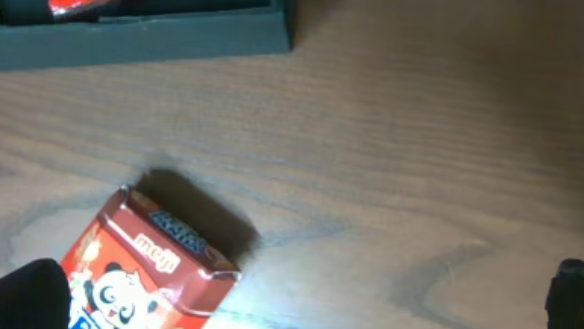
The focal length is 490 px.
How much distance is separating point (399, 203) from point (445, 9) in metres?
0.116

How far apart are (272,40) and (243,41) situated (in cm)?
1.5

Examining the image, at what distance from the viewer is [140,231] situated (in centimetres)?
24.2

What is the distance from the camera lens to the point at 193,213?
28.3 centimetres

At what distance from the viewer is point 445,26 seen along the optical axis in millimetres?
278

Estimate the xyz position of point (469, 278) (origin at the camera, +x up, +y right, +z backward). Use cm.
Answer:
(-6.3, 9.9, -27.7)

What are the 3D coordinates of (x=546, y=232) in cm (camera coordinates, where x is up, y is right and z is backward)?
(-3.8, 14.3, -27.5)

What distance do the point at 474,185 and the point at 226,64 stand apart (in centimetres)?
15.7

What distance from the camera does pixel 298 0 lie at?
28.2 centimetres

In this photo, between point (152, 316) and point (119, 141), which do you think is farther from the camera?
point (119, 141)

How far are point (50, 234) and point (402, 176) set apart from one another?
0.662 ft

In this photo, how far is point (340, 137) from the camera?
280mm

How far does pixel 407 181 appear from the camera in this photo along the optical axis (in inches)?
10.96

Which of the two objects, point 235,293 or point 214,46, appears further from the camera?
point 235,293

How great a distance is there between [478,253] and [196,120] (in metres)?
0.176

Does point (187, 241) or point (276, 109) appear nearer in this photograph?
point (187, 241)

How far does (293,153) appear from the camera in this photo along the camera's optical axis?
281mm

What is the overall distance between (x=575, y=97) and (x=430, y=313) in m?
0.148

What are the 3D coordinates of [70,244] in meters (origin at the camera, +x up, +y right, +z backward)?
(-0.045, -0.125, -0.286)

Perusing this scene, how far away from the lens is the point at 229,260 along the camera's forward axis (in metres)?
0.282

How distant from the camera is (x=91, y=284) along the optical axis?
0.245 meters
